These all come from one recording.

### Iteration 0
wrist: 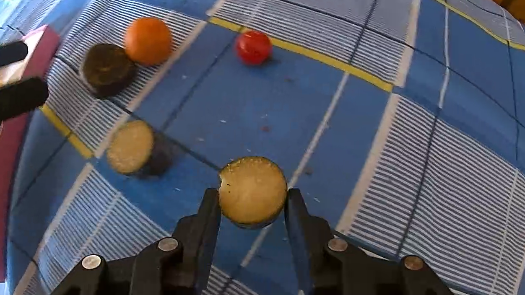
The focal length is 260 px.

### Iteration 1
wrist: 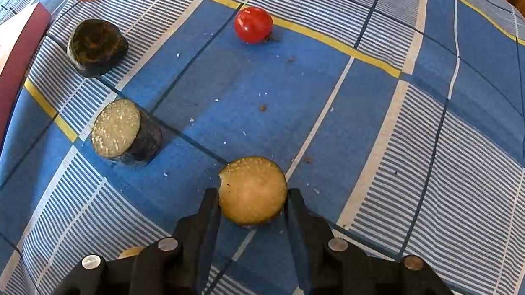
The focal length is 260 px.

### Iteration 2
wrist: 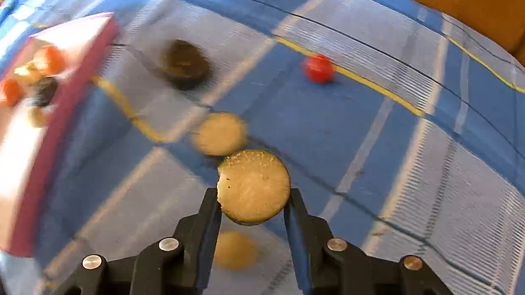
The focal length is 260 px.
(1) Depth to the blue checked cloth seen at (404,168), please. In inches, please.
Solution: 7.0 inches
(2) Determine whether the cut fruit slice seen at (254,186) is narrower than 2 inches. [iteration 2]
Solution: Yes
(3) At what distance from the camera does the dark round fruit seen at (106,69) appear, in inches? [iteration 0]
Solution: 6.9 inches
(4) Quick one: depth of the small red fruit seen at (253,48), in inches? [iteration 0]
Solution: 7.0 inches
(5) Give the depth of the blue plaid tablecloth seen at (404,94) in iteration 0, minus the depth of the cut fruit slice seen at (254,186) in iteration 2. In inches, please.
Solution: 2.1 inches
